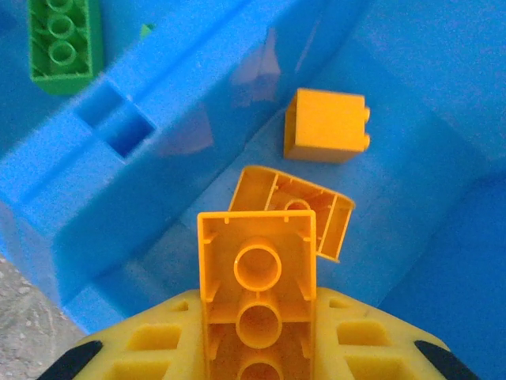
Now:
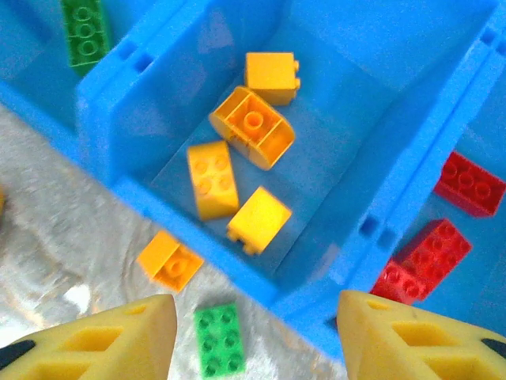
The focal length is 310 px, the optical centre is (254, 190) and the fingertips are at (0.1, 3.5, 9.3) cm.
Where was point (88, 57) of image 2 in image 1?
[62, 68]
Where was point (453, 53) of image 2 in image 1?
out of view
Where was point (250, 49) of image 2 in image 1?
[299, 83]
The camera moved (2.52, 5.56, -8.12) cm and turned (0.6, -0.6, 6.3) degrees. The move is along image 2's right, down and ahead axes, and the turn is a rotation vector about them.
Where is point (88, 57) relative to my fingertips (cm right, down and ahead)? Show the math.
Match in image 1: (62, 68)
Lens distortion: small
Without the rotation = (62, 68) rotated by (-0.6, 0.6, -6.3) degrees = (55, 94)
Disparity in y = 94 - 57 = 37 px
Pixels from centre = 94 - 190 = -96 px
Depth = (focal length * move down - pixels from centre * move ahead) / disparity = (310 * 5.56 - (-96) * (-8.12)) / 37 = (1723.6 - 779.52) / 37 = 944.08 / 37 = 25.5 cm
Right of the camera ~ -13.9 cm
Down from the camera ~ -11.0 cm
From the fingertips = (right, down, depth) - fingertips = (-13.9, -11.0, 25.5) - (0.1, 3.5, 9.3) = (-14.0, -14.5, 16.2) cm
Would closing now pinch that exact spot? no
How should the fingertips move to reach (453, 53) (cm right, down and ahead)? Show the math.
Match in image 1: out of view, so can't triangulate
Estimated depth ~ 20.2 cm
Right of the camera ~ 13.2 cm
Down from the camera ~ -9.0 cm
From the fingertips = (right, down, depth) - fingertips = (13.2, -9.0, 20.2) - (0.1, 3.5, 9.3) = (13.1, -12.5, 10.9) cm
Would closing now pinch that exact spot? no
